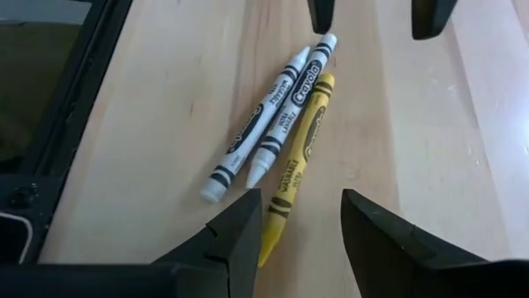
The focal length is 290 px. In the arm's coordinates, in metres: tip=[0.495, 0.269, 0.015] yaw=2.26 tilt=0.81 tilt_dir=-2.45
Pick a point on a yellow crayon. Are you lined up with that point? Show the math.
Yellow crayon: pixel (295, 167)
Spot straight below the gripper: (305, 212)
Error right in the picture ~ -0.005 m
Error up in the picture ~ 0.017 m
Picture right, in the arm's axes = (cos(yaw), sin(yaw)) = (cos(2.26), sin(2.26)) = (-0.636, 0.772)
Picture up, in the arm's axes = (-sin(yaw), cos(yaw)) = (-0.772, -0.636)
Move = error right * picture right + error up * picture up = -0.005 * (-0.636, 0.772) + 0.017 * (-0.772, -0.636) = (-0.010, -0.015) m
Goal = tip + move = (0.495, 0.269) + (-0.010, -0.015) = (0.485, 0.254) m
Distance to move = sqrt((-0.010)**2 + (-0.015)**2) = 0.018 m
Lined up (within 0.02 m)? 0.018 < 0.02, so yes
